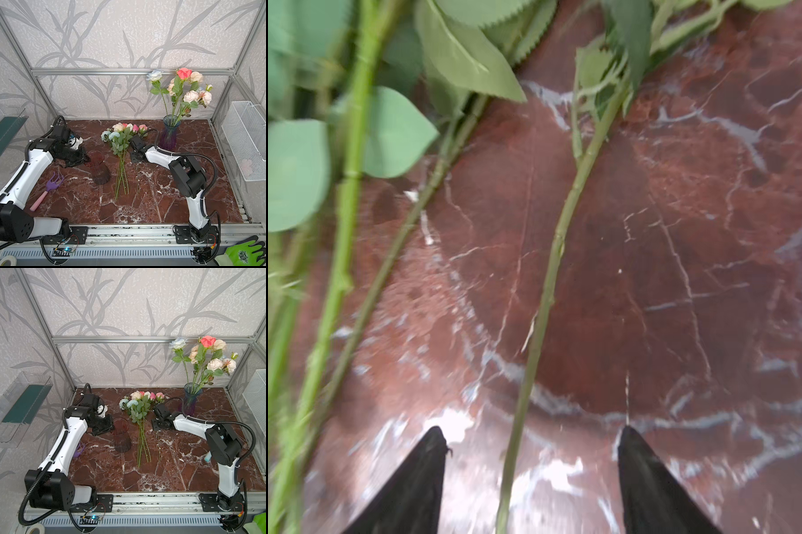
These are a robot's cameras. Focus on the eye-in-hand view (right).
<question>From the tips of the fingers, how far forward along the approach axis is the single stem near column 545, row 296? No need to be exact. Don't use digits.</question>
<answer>fifty-three millimetres</answer>
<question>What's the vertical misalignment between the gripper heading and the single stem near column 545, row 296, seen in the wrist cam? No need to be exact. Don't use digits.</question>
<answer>seventeen millimetres up</answer>
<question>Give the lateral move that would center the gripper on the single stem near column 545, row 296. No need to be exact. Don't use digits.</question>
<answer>ten millimetres right</answer>
